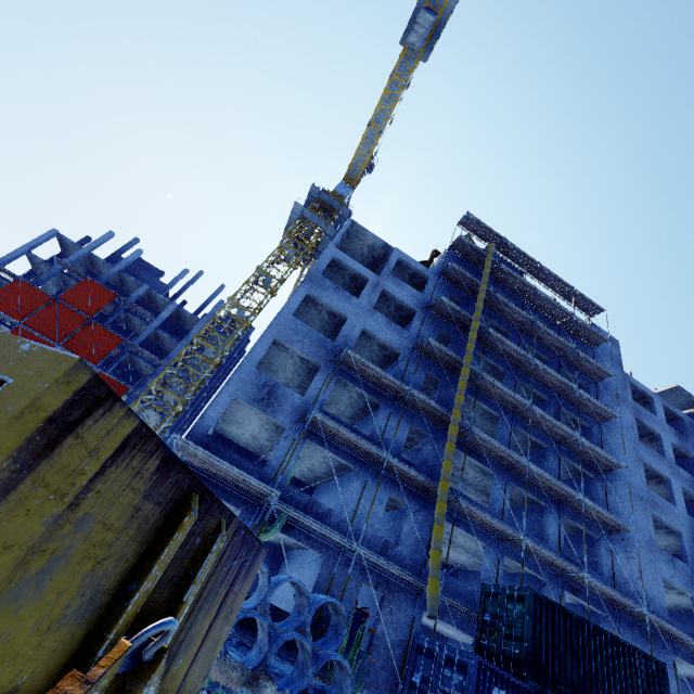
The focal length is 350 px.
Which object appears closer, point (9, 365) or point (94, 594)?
point (9, 365)

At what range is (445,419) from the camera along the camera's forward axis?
63.5 ft

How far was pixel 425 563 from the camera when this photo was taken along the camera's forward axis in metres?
15.9

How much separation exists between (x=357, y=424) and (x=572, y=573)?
13755mm

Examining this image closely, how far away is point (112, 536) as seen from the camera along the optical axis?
40.6 inches

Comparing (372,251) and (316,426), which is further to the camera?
(372,251)

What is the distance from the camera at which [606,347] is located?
107 ft

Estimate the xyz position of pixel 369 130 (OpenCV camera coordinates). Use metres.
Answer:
(2.75, -26.79, 42.97)

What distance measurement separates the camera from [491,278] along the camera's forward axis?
97.6ft

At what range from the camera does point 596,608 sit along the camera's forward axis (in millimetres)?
18688

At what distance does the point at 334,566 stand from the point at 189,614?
15258 mm

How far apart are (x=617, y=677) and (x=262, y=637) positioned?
12.1 meters

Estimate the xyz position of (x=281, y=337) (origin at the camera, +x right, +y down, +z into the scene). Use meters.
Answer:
(-3.54, -0.50, 18.72)

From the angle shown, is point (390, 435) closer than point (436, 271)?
Yes

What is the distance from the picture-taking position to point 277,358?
2109cm

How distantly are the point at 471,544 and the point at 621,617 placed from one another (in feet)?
28.4

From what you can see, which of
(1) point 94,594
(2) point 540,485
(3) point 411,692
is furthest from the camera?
(2) point 540,485

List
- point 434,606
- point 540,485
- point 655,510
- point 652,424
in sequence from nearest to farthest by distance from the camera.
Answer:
1. point 434,606
2. point 540,485
3. point 655,510
4. point 652,424

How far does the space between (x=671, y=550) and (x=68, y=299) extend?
5948cm

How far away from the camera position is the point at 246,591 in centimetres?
203

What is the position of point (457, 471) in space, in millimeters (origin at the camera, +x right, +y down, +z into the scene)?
(7256, 8185, 22875)

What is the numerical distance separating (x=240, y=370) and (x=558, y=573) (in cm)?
1982

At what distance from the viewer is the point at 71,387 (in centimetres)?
82
